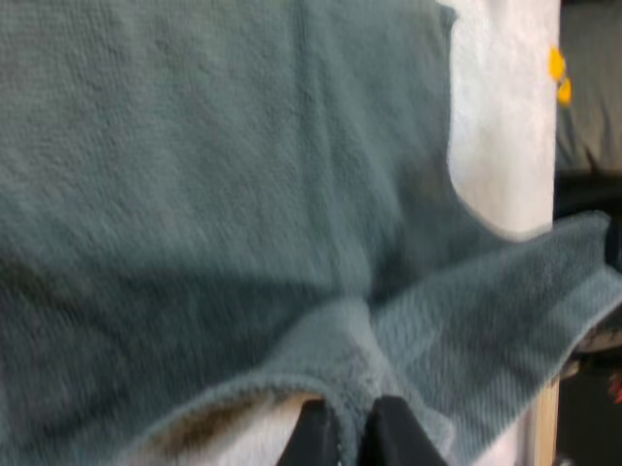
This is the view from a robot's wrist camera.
Prompt: Of point (56, 245) and point (212, 63), is the latter farther from the camera?
Response: yep

Prompt: Can you tell how far point (518, 102) is from the camera? Reply in plain English.
Response: Looking through the camera, point (518, 102) is about 45.1 centimeters away.

Prompt: what depth is point (95, 78) at
Reply in plain English.
Response: The distance from the camera to point (95, 78) is 10.5 centimeters.

Prompt: Point (422, 139) further away than point (371, 91)?
Response: yep

